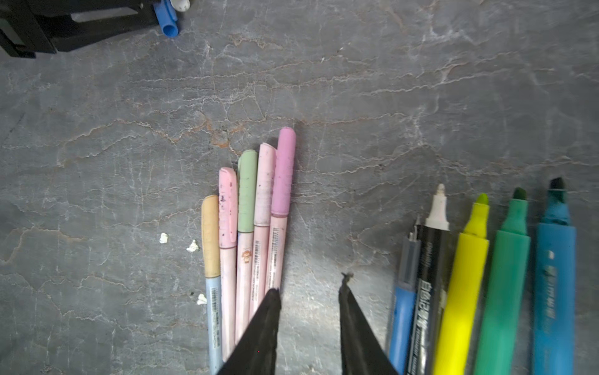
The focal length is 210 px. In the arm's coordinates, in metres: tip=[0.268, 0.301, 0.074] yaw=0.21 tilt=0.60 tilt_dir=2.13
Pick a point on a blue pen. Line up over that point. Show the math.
Blue pen: pixel (556, 235)
Where the gripper would land: (324, 261)
Offset right in the image ≈ 0.134 m
Offset up in the image ≈ 0.021 m
Image right, in the arm's axes = (cos(yaw), sin(yaw)) = (cos(0.21), sin(0.21)) = (0.978, 0.208)
Image up, in the arm's axes = (-sin(yaw), cos(yaw)) = (-0.208, 0.978)
Move = offset right · image right + offset up · image up = 0.134 · (0.978, 0.208) + 0.021 · (-0.208, 0.978) = (0.127, 0.048) m
New position = tip + move = (0.268, 0.301) + (0.127, 0.048) = (0.395, 0.349) m
Distance to move = √(0.127² + 0.048²) = 0.136 m
Already lined up (within 0.02 m)? 0.136 ≥ 0.02, so no
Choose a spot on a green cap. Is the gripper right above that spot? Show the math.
Green cap: pixel (248, 160)
Where the gripper would land: (324, 261)
Offset right in the image ≈ -0.055 m
Offset up in the image ≈ 0.070 m
Image right, in the arm's axes = (cos(yaw), sin(yaw)) = (cos(0.21), sin(0.21)) = (0.978, 0.208)
Image up, in the arm's axes = (-sin(yaw), cos(yaw)) = (-0.208, 0.978)
Move = offset right · image right + offset up · image up = -0.055 · (0.978, 0.208) + 0.070 · (-0.208, 0.978) = (-0.068, 0.057) m
New position = tip + move = (0.268, 0.301) + (-0.068, 0.057) = (0.200, 0.358) m
Distance to move = √((-0.068)² + 0.057²) = 0.089 m
Lined up (within 0.02 m)? 0.089 ≥ 0.02, so no
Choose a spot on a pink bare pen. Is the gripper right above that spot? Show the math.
Pink bare pen: pixel (285, 149)
Where the gripper would land: (324, 261)
Offset right in the image ≈ -0.024 m
Offset up in the image ≈ 0.076 m
Image right, in the arm's axes = (cos(yaw), sin(yaw)) = (cos(0.21), sin(0.21)) = (0.978, 0.208)
Image up, in the arm's axes = (-sin(yaw), cos(yaw)) = (-0.208, 0.978)
Move = offset right · image right + offset up · image up = -0.024 · (0.978, 0.208) + 0.076 · (-0.208, 0.978) = (-0.039, 0.069) m
New position = tip + move = (0.268, 0.301) + (-0.039, 0.069) = (0.229, 0.370) m
Distance to move = √((-0.039)² + 0.069²) = 0.079 m
Lined up (within 0.02 m)? 0.079 ≥ 0.02, so no
